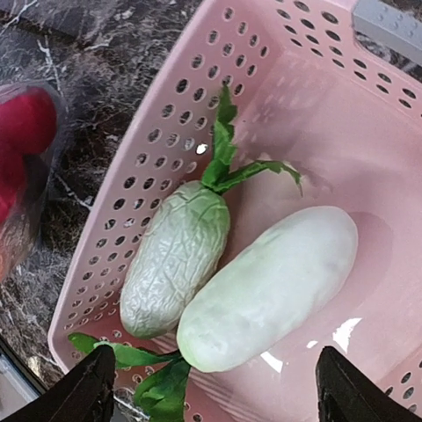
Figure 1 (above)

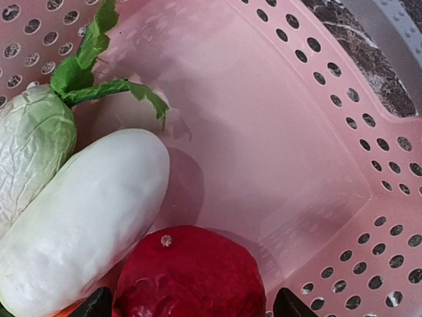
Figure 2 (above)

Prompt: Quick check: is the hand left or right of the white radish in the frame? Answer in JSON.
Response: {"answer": "right"}

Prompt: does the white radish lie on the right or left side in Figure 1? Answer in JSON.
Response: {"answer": "right"}

